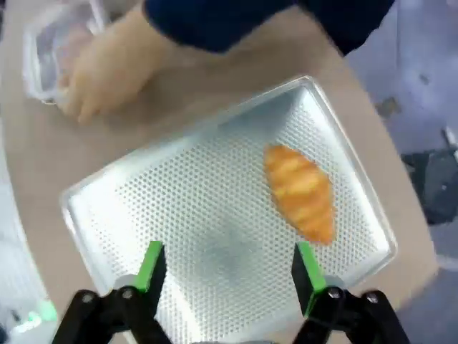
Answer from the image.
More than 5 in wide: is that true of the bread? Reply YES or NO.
NO
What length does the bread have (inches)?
5.0 in
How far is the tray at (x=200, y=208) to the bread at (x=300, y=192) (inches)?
5.1 in
